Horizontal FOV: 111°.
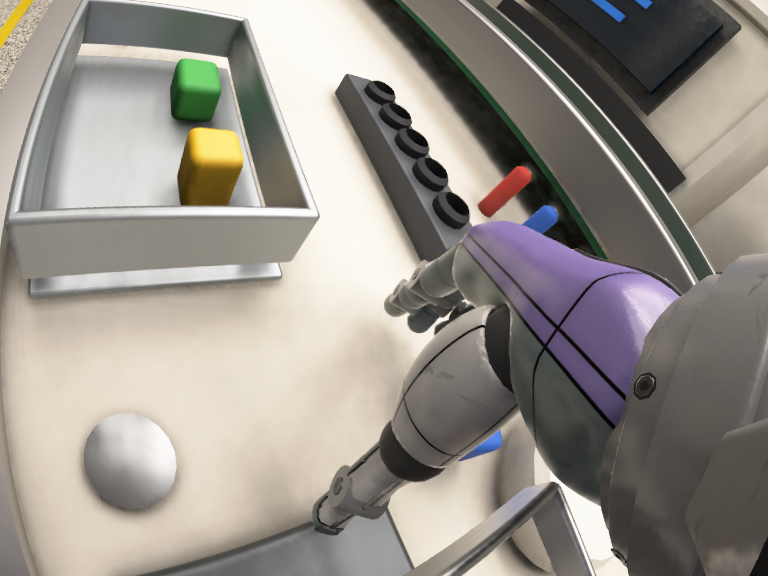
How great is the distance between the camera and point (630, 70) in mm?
1079

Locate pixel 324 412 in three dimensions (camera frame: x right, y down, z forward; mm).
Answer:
(-30, 63, 192)

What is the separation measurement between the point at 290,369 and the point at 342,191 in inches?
5.97

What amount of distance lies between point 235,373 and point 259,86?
175mm

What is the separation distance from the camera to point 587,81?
127.0 centimetres

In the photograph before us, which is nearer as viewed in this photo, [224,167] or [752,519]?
[752,519]

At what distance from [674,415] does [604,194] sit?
14.00 inches

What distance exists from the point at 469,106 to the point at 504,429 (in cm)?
52.2

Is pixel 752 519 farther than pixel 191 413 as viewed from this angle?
No

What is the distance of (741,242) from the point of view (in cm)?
187.9

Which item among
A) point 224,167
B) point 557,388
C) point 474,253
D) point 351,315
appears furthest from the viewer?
point 351,315

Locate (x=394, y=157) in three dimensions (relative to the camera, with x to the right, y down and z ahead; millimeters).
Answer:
(9, -106, 309)

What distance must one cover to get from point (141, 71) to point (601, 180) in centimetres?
41.4

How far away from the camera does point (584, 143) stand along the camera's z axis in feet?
1.10

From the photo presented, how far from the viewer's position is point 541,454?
0.07 metres

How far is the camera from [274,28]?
39.4 cm

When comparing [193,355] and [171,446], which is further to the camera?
[193,355]

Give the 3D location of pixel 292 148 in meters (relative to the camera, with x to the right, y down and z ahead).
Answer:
(-0.048, -0.074, 0.196)

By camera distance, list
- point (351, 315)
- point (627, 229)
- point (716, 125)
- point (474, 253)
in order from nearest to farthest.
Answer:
point (474, 253) → point (351, 315) → point (627, 229) → point (716, 125)

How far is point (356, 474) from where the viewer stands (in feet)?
0.40

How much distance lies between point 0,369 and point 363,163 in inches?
11.78

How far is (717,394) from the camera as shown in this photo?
0.106ft

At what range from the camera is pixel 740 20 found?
30.49 inches
